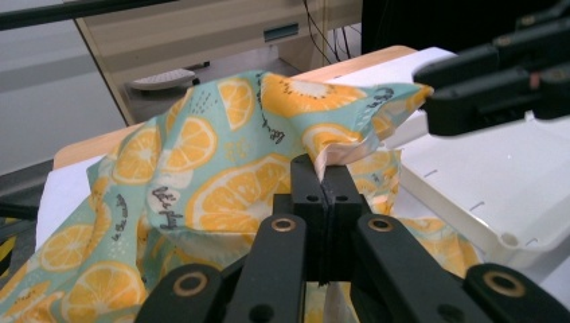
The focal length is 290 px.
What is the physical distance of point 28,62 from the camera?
1117 mm

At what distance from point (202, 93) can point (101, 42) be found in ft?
4.41

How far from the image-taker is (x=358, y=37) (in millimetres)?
1893

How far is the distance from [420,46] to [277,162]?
1686 mm

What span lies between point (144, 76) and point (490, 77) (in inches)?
59.53

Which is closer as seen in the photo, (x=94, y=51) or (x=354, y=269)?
(x=354, y=269)

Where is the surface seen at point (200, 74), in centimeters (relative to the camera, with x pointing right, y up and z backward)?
(-60.4, 62.2, -208.4)

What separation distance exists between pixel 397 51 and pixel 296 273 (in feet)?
2.50

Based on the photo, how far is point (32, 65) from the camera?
1.13m

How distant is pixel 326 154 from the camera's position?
103 mm

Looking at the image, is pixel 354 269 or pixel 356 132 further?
pixel 356 132

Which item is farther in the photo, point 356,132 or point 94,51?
point 94,51

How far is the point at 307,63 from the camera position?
192.0 cm

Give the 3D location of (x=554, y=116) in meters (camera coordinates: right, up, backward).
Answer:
(0.111, 0.019, -0.119)

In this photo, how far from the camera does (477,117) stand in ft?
0.43

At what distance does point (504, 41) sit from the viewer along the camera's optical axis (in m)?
0.15

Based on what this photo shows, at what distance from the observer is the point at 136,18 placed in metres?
1.23

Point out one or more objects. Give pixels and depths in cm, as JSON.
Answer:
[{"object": "cloth", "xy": [202, 155], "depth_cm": 16.9}]
